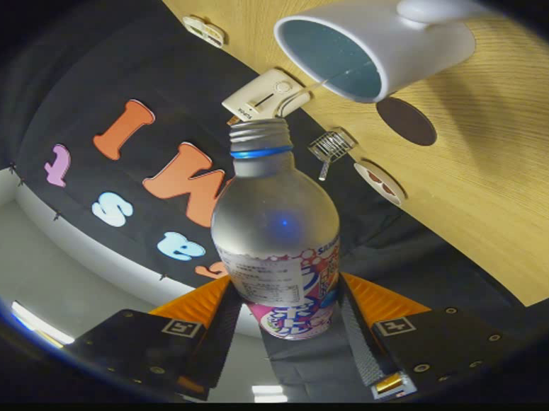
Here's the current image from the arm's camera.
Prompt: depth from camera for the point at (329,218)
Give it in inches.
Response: 4.1in, roughly.

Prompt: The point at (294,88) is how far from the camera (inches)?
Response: Maybe 15.6in.

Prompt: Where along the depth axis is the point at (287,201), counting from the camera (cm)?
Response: Roughly 9.7cm from the viewpoint.

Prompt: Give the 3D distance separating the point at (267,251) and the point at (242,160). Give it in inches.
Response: Around 1.8in.

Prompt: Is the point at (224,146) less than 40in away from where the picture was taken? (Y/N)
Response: Y.

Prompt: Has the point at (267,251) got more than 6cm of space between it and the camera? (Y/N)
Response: Y.

